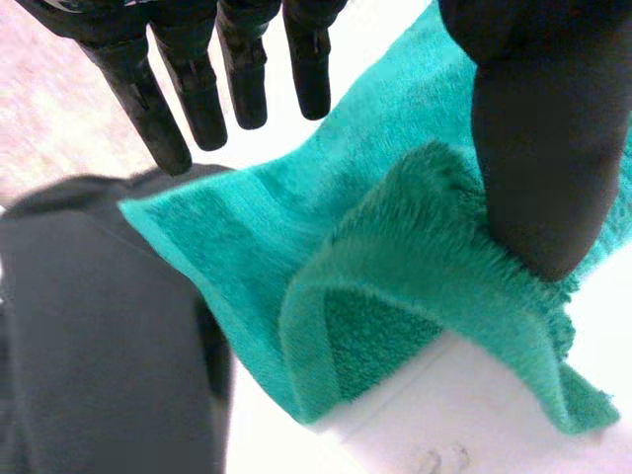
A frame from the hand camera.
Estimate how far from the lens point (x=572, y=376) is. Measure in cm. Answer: I'd estimate 12.2 cm.
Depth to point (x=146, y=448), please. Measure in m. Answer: Estimated at 0.157 m.
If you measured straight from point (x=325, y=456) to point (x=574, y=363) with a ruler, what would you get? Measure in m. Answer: The distance is about 0.098 m.
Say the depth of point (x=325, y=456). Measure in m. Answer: Somewhere near 0.155 m.
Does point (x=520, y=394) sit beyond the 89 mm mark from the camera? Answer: Yep.
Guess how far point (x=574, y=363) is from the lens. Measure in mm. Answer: About 126 mm.
